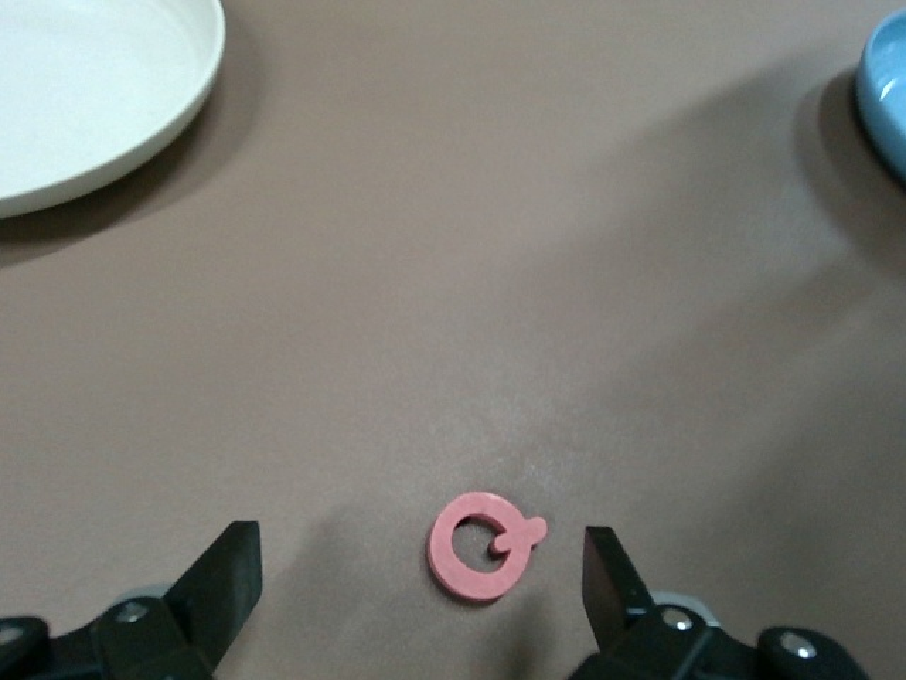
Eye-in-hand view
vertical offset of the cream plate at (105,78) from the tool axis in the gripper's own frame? Up: 7.0in.
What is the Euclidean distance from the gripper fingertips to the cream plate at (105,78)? 10.1in.
